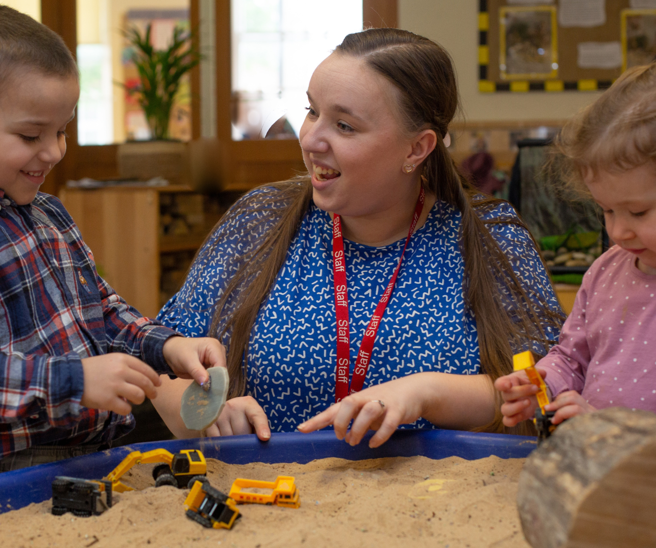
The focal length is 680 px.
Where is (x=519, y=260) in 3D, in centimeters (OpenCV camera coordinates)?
(35, -3, 125)

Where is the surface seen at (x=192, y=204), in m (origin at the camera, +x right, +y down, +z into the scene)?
(-0.74, -0.38, 3.70)

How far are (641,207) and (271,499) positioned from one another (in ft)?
1.89

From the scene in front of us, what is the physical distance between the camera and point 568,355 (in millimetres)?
1027

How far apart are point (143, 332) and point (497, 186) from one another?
2.04m

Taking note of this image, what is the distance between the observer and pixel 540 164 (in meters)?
2.33

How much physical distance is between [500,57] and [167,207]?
75.0 inches

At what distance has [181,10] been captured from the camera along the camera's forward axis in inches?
206

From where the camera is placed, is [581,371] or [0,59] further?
[581,371]

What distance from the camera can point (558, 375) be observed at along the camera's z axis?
984mm

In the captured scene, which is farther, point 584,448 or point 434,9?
point 434,9

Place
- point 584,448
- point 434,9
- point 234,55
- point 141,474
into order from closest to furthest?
point 584,448, point 141,474, point 434,9, point 234,55

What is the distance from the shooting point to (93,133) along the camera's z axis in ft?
15.4

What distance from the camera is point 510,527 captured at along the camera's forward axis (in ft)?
2.43

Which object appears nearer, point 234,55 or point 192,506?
point 192,506

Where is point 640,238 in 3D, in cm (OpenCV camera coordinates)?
(40, -4, 86)

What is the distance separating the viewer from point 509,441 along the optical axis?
932 millimetres

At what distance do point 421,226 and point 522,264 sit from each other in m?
0.20

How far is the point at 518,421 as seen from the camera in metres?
0.93

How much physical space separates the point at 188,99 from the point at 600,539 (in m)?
4.61

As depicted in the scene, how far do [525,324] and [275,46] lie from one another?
11.0 ft

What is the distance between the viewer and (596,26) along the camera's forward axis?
343 centimetres

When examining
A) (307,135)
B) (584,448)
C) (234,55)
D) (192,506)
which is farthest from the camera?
(234,55)
